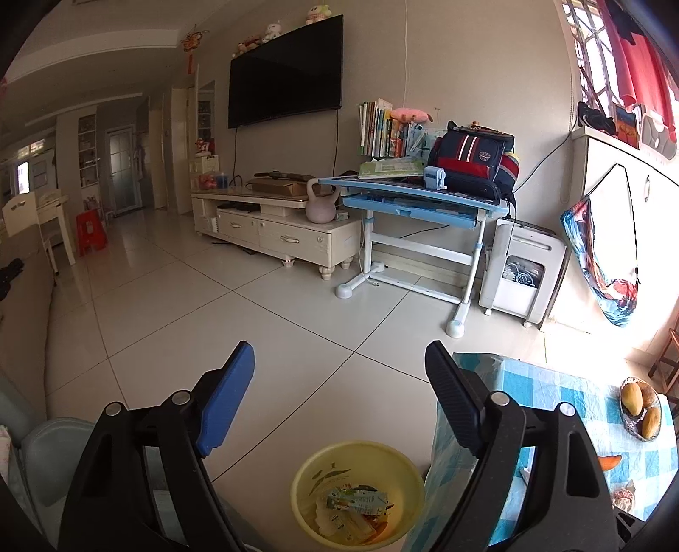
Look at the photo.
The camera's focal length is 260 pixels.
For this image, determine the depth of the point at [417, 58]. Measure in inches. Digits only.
39.8
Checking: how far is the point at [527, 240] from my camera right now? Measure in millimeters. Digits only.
914
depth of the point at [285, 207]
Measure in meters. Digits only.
1.467
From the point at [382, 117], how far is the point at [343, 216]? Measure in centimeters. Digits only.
60.4
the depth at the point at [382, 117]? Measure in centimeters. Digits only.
112.7
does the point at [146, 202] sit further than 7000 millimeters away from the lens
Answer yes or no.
no
